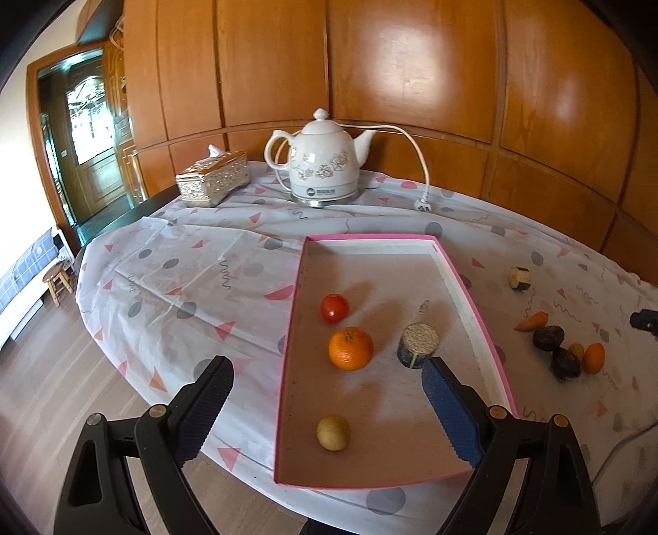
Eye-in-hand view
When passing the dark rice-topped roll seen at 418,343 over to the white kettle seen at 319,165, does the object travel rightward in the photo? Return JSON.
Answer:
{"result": "no"}
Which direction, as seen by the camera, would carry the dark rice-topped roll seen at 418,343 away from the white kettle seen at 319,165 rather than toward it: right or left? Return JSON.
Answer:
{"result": "right"}
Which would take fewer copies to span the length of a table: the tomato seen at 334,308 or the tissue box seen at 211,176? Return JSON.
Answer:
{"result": "the tissue box"}
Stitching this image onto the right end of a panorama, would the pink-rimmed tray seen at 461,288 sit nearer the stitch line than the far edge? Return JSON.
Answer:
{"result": "no"}
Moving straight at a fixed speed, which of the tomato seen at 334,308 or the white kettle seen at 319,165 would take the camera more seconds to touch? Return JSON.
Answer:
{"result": "the white kettle"}
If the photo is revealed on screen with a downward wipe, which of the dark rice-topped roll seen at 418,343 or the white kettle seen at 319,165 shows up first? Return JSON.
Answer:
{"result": "the white kettle"}
